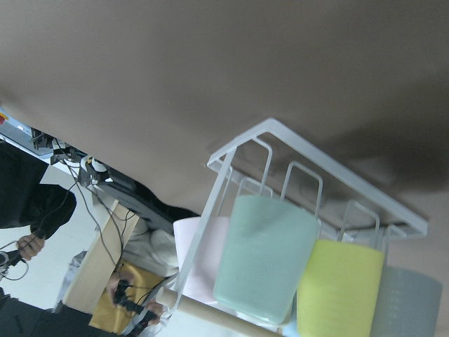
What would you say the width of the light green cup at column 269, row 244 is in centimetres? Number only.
6.3
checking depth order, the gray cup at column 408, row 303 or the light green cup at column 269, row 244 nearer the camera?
light green cup
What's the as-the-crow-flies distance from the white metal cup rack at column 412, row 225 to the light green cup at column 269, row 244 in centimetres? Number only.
19.9
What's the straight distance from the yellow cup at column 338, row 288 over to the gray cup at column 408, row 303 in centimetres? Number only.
7.1
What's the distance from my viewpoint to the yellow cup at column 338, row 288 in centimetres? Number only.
26.2
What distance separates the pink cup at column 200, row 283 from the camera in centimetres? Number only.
32.2
